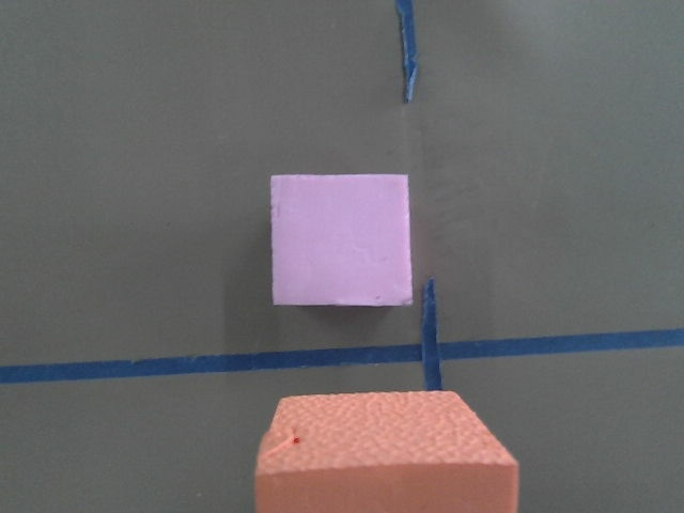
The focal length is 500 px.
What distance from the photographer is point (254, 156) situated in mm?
284

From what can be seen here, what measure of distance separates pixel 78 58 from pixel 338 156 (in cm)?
16.1

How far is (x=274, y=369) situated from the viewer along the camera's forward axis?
277 mm

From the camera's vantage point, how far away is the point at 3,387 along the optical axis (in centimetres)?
27.4

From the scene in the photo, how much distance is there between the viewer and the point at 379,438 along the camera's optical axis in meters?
0.118

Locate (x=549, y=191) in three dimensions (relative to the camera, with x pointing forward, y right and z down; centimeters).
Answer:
(28.4, 11.9, -3.8)

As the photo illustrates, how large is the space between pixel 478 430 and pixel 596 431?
199mm

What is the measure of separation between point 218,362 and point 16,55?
213mm

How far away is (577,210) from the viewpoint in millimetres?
284

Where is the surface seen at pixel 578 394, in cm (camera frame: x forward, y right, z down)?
(27.8, 13.3, 7.6)

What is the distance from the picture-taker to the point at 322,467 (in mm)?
108

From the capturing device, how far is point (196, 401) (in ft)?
0.903

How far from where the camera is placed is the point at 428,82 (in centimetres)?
28.8

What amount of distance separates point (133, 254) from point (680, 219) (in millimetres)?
313

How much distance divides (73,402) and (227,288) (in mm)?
105

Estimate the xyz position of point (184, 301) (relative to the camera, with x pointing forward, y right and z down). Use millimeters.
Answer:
(279, -88, 24)

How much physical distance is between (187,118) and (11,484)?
0.742 feet

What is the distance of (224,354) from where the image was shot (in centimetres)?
27.7
